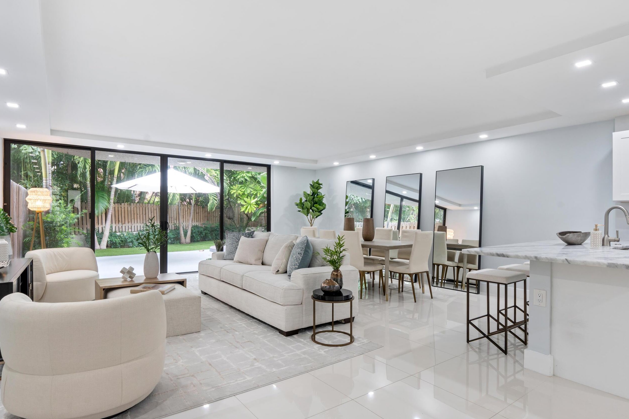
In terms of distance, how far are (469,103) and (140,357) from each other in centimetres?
422

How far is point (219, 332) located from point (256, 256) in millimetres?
1444

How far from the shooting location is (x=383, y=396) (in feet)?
7.75

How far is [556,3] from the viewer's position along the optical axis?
7.65 ft

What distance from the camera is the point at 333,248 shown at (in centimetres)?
427

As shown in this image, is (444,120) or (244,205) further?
(244,205)

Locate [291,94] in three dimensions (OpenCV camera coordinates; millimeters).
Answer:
(-263, -1274, 3961)

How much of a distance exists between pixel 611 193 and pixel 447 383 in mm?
3713

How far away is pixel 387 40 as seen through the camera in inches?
109

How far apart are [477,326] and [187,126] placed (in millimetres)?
4662

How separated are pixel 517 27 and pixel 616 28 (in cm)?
69

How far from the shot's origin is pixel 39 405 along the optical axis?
1.72 m

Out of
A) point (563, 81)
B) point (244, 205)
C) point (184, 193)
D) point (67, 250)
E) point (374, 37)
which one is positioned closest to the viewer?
point (374, 37)

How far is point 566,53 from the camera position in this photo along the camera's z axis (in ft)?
9.46

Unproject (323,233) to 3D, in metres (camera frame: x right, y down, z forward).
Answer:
(0.16, 0.45, 6.49)

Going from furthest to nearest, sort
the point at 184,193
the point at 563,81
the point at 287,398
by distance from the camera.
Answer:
the point at 184,193
the point at 563,81
the point at 287,398

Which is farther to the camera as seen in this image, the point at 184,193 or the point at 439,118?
the point at 184,193

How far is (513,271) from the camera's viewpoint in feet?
11.3

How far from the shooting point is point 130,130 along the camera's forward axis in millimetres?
5381

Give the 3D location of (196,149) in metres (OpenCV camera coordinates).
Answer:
(-2.28, -1.16, 6.73)

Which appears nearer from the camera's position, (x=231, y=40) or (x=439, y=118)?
(x=231, y=40)

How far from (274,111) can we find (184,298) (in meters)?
2.53

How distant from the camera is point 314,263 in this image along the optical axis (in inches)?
161
